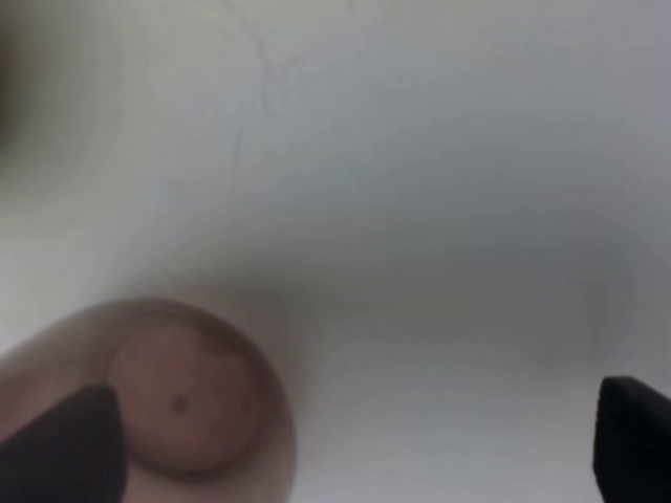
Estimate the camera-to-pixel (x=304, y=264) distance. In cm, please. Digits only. 13.7
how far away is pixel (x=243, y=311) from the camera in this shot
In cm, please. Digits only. 14.2
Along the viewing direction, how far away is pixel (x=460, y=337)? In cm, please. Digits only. 13.8
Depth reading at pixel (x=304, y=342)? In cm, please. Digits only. 14.3
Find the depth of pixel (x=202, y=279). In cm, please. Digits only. 14.1
